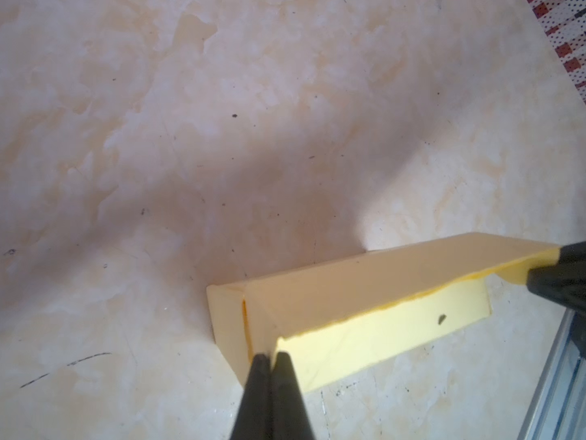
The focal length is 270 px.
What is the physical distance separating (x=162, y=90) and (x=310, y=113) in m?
0.13

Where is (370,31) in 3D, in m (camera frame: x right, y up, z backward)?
(0.084, 0.194, -0.306)

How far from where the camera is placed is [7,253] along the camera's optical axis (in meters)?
0.15

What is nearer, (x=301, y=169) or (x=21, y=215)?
(x=21, y=215)

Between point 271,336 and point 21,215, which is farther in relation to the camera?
point 21,215

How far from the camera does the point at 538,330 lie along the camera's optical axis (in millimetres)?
365

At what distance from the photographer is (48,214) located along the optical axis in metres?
0.17

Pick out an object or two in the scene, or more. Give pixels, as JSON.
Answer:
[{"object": "box", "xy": [361, 284]}]

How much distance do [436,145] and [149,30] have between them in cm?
30.9

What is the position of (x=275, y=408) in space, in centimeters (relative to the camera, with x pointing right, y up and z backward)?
(-0.5, -4.5, -7.1)

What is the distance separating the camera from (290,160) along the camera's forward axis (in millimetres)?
245

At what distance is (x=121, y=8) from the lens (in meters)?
0.20

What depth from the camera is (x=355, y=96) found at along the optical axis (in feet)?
0.94

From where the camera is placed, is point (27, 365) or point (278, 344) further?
point (27, 365)

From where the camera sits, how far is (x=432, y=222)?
31.1 centimetres

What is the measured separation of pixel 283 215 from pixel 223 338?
0.335 ft

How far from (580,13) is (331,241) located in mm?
598

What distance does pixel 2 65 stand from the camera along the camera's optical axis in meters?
0.16
